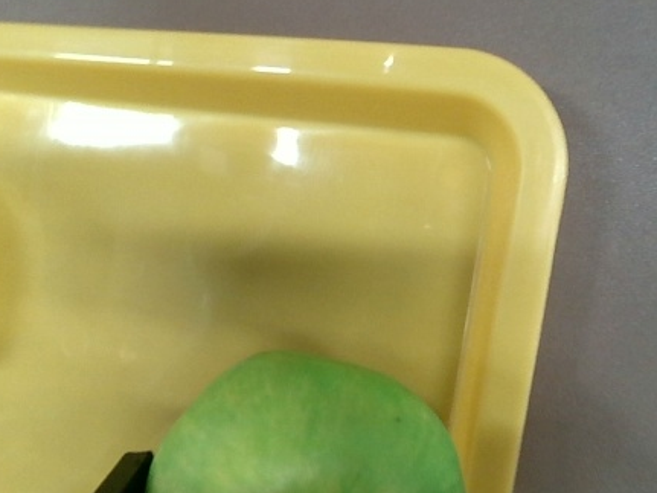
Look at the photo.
- What's the depth of the point at (x=229, y=351) in this frame?
- 0.238 m
- Which of the point at (x=598, y=281) and the point at (x=40, y=272) is at the greater distance from the camera?
- the point at (x=40, y=272)
- How far does the point at (x=605, y=173) lie from the point of view of this shot?
- 0.193 m
- Could you estimate how far the point at (x=51, y=46) is from the camera?
- 0.225 m
- At what distance from the camera does the point at (x=243, y=173) appear?
- 0.233 m
- Guess how far the point at (x=397, y=90) is from the lens.
- 0.186 m
